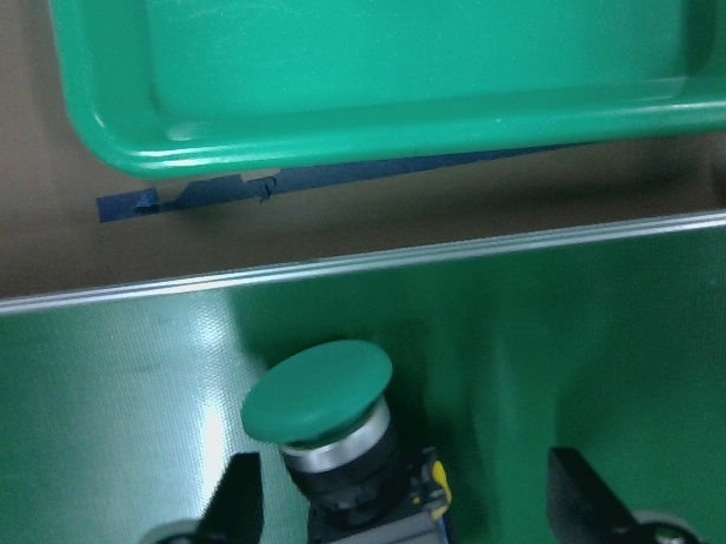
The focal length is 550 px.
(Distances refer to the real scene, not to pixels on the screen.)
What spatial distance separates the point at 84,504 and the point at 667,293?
179 millimetres

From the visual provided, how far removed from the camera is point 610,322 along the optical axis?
15.0cm

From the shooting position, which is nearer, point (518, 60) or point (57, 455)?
point (57, 455)

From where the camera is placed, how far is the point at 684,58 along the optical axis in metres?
0.20

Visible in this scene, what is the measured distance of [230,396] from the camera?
0.516 ft

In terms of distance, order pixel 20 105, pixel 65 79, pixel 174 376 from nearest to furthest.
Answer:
pixel 174 376
pixel 65 79
pixel 20 105

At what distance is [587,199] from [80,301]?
0.18 meters

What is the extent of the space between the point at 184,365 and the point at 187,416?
0.01 meters

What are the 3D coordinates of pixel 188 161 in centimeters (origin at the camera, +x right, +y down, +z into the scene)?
(-6.0, -3.8, 18.9)

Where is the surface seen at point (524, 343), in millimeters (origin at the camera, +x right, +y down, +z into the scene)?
(45, 20, 152)

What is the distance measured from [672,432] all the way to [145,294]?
154mm

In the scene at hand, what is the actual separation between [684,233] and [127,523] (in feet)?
0.59

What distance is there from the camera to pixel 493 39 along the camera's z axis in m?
0.20

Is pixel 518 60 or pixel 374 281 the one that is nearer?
pixel 374 281

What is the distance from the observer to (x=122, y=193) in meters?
0.22

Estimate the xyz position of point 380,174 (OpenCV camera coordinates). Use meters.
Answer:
(0.007, -0.038, 0.212)

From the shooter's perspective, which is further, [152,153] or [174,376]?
[152,153]

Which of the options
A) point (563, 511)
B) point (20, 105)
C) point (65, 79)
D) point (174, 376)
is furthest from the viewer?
point (20, 105)

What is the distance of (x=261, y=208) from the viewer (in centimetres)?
21.7

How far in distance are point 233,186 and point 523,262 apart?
120 mm

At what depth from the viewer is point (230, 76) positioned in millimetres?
206

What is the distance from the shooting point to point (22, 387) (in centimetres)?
15.8

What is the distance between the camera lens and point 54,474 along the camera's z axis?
0.533ft
